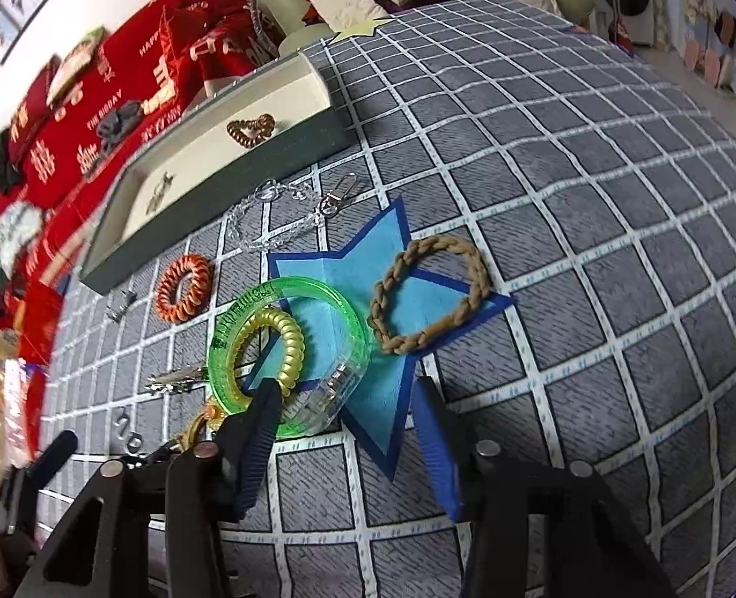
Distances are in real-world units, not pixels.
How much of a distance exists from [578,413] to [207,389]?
0.181 meters

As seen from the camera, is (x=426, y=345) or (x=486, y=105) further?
(x=486, y=105)

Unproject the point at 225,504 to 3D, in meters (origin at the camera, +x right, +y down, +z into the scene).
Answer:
(-0.032, 0.047, 0.059)

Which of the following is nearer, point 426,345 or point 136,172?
point 426,345

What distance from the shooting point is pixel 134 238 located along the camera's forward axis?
223 mm

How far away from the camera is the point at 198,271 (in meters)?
0.197

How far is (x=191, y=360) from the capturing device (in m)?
0.178

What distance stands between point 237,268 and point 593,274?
0.201m

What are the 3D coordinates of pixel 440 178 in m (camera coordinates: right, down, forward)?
(0.043, -0.069, 0.179)

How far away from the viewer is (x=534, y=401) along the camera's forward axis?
0.365 ft

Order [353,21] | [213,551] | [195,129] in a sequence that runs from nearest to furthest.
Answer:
1. [213,551]
2. [195,129]
3. [353,21]

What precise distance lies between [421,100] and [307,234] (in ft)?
0.478

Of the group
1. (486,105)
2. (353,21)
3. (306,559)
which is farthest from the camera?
(353,21)

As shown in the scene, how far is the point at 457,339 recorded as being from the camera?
134 millimetres

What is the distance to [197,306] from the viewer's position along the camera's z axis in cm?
19.6

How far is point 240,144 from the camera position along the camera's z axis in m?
0.262

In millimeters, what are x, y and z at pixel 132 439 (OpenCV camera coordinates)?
(-157, 95, 166)

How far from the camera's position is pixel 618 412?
95 millimetres

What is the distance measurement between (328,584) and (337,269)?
0.501ft

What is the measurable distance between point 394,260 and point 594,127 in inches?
6.74

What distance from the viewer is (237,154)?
10.82 inches

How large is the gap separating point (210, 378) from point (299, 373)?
0.142 ft

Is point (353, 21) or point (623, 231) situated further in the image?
point (353, 21)
